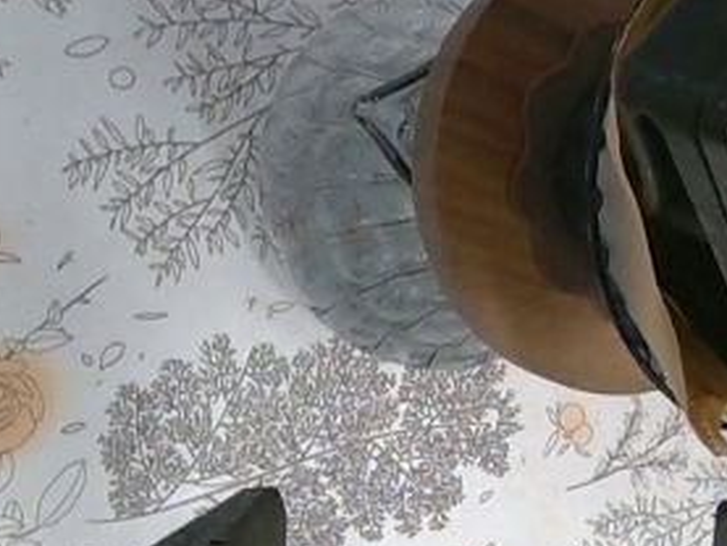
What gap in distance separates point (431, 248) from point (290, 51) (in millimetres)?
114

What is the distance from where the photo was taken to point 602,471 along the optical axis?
0.352 m

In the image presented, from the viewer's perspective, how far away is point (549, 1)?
214 millimetres

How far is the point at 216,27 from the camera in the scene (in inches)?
11.79

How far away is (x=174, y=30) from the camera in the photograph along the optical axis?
0.295m

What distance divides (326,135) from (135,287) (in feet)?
0.230

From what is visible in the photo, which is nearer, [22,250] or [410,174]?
[410,174]

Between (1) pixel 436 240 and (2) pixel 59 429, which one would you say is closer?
(1) pixel 436 240

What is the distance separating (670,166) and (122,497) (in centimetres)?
21.7

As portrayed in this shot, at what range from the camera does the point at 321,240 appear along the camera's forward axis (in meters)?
0.286

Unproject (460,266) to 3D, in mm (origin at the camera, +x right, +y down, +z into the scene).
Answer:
(20, -1, 212)

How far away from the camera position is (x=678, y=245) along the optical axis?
137 mm

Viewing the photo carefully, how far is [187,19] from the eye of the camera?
29.6 centimetres

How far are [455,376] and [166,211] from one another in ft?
0.336

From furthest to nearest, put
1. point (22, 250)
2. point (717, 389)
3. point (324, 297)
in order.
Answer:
1. point (324, 297)
2. point (22, 250)
3. point (717, 389)

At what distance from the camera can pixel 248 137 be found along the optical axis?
0.303 metres

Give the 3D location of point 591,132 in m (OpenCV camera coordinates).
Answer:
(0.047, -0.029, 0.212)

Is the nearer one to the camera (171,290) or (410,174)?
(410,174)

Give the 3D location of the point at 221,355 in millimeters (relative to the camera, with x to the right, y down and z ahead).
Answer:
(-40, 24, 303)

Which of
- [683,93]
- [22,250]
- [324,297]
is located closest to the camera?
[683,93]

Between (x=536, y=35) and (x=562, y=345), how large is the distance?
0.065m

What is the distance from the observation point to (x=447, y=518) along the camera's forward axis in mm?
330

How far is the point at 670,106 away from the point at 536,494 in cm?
26.0
